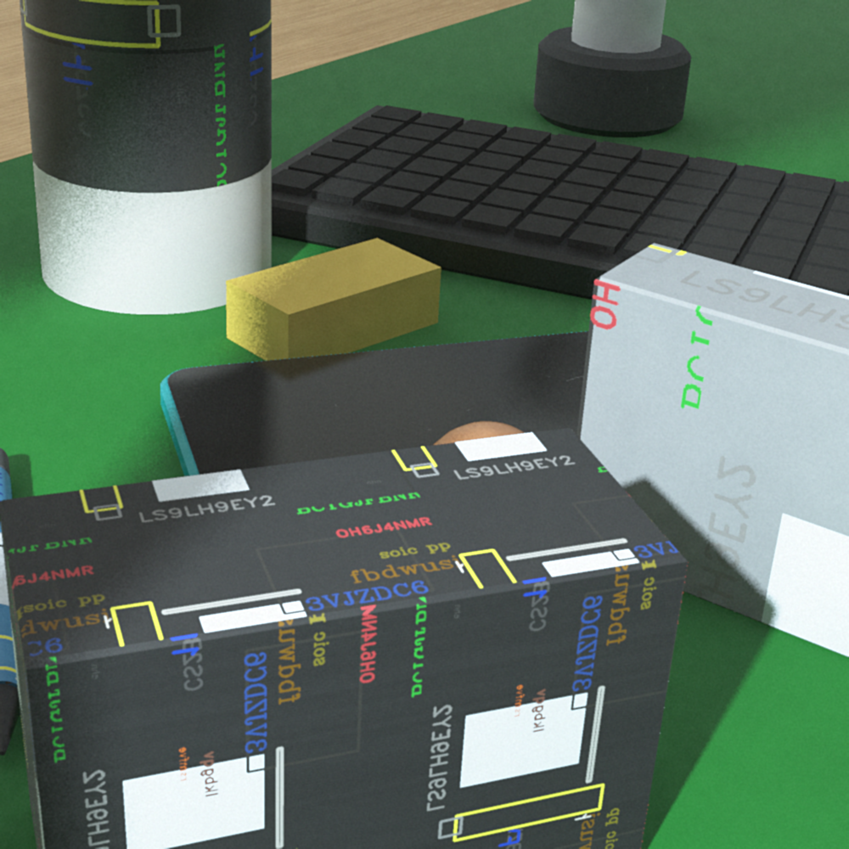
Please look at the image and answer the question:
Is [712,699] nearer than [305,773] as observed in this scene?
No

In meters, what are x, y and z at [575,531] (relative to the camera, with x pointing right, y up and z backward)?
(0.024, -0.017, -0.233)

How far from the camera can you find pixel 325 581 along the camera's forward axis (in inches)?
8.55

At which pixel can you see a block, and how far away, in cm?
(333,301), 42.5 cm

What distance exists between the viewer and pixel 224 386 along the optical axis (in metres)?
0.40

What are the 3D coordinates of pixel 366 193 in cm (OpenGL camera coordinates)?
(-2.1, 8.3, -51.9)

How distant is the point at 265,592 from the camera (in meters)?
0.21

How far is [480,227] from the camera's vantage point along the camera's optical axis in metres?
0.49

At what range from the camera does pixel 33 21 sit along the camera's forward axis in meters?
0.42

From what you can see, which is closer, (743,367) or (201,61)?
(743,367)

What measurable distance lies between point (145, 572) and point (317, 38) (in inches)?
124.23

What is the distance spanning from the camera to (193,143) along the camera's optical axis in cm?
43.3

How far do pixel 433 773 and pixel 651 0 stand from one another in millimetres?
475

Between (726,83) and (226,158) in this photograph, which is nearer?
(226,158)

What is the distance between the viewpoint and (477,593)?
217 mm

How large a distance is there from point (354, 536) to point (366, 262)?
0.766 feet

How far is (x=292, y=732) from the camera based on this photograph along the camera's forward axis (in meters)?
0.22

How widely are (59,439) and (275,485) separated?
6.29 inches
